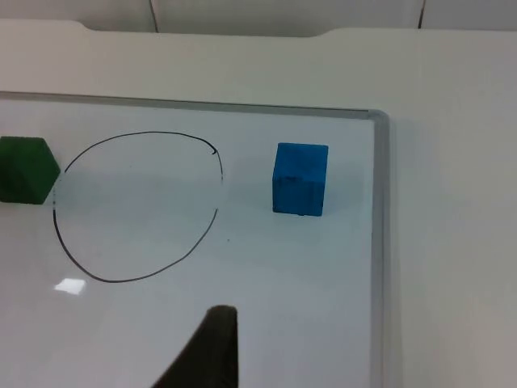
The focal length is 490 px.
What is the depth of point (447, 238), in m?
0.46
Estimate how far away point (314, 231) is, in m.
0.47
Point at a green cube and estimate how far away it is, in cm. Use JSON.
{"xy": [27, 170], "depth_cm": 48.7}
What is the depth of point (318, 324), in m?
0.40
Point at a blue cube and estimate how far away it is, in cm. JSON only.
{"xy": [300, 178], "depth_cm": 44.2}
